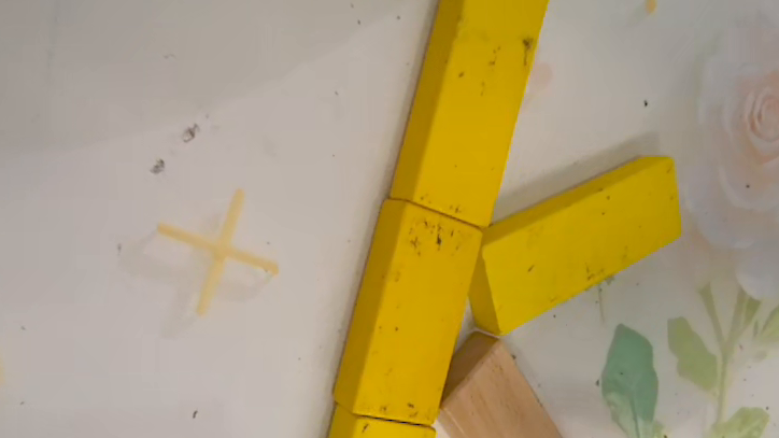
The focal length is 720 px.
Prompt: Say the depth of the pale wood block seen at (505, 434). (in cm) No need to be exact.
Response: 24 cm.

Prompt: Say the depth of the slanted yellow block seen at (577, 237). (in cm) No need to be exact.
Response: 25 cm.

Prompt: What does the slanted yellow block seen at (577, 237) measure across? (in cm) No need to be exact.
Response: 3 cm.

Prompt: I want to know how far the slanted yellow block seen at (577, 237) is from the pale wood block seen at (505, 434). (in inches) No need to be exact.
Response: 3 in.

